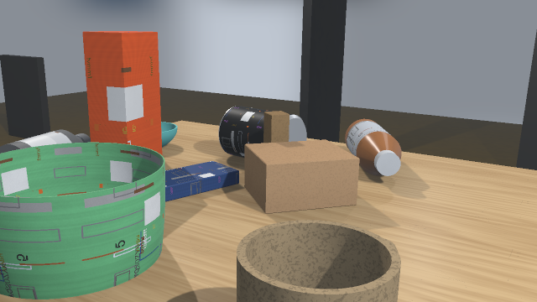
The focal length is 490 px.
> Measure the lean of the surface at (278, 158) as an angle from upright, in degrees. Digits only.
90
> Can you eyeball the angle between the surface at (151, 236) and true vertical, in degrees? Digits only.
5
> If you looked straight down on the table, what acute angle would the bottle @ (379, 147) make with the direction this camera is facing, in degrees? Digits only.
1
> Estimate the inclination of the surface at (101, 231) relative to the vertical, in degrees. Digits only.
2
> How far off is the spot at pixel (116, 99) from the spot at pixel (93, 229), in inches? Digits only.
12.0
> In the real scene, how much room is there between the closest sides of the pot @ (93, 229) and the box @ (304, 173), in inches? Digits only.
4.4
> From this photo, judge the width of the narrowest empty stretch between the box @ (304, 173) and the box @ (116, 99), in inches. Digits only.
6.2
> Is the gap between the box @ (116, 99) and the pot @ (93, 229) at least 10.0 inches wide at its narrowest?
no
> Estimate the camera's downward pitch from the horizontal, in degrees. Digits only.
15
